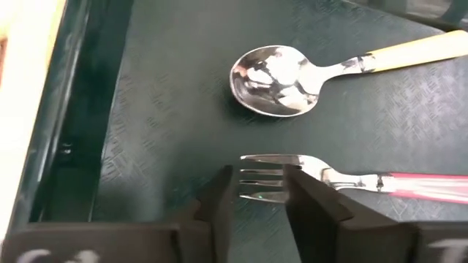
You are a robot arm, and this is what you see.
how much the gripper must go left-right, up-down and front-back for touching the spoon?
Relative to the gripper's fingertips, the spoon is positioned 10 millimeters right, 40 millimeters up and 20 millimeters forward.
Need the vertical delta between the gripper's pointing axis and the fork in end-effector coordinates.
To bring the jaws onto the fork vertically in the wrist view, the gripper should travel 24 millimeters down.
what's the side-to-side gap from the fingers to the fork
The lateral move that lines the hand up with the fork is 115 millimeters right.
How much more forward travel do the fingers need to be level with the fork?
Along the tool axis, the fork sits beyond the tool tip by 28 millimeters.
